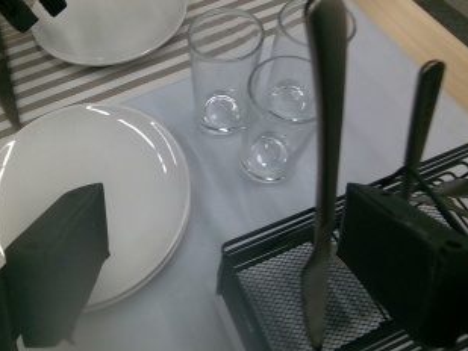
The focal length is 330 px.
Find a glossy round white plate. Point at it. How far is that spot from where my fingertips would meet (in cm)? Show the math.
Where the fingertips would meet: pixel (220, 200), depth ≈ 11.2 cm
Glossy round white plate: pixel (102, 32), depth ≈ 42.5 cm
Forward = object depth − fingertip depth = 42.5 − 11.2 = 31.3 cm
Right of the fingertips ≈ -12.9 cm
Down from the fingertips ≈ -19.9 cm
Straight-line distance = √(forward² + right² + down²) = √(31.3² + (-12.9)² + (-19.9)²) = 39.3 cm
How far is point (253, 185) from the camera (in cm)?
32.3
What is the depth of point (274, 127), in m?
0.236
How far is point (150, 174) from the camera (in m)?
0.320
